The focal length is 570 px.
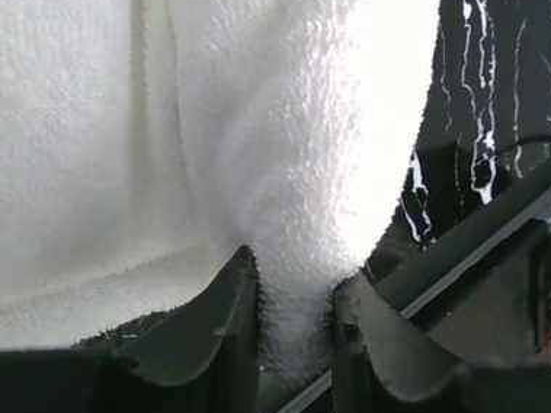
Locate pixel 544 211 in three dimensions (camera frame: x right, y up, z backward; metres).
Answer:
(0.175, -0.003, -0.359)

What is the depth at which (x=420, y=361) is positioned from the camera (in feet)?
0.238

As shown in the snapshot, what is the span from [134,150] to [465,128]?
184 mm

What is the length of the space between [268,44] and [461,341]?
235 millimetres

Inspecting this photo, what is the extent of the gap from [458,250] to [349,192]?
20.1 centimetres

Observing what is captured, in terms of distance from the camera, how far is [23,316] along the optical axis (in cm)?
13.7

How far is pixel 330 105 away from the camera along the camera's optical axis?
0.369 feet

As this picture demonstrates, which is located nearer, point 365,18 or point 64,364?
point 64,364

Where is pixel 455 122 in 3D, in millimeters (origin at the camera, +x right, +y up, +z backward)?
(86, 40, -265)

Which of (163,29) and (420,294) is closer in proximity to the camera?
(163,29)

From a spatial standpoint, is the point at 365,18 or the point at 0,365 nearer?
the point at 0,365

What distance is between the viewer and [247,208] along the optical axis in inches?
4.84

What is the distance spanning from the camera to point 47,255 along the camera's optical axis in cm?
13.4

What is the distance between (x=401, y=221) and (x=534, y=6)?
15.1cm

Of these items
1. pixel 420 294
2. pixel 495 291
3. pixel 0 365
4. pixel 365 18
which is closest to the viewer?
pixel 0 365

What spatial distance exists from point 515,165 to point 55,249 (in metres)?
0.261

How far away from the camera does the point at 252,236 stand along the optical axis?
0.398ft

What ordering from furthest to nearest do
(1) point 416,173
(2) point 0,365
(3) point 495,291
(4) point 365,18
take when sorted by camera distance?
1. (3) point 495,291
2. (1) point 416,173
3. (4) point 365,18
4. (2) point 0,365

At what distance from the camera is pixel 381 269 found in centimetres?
24.7

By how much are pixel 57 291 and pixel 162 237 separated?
29 millimetres

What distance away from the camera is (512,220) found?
13.24 inches

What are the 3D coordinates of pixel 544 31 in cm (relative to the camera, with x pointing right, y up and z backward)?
(15.3, 9.9, -31.0)

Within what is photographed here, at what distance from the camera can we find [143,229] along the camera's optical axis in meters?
0.151
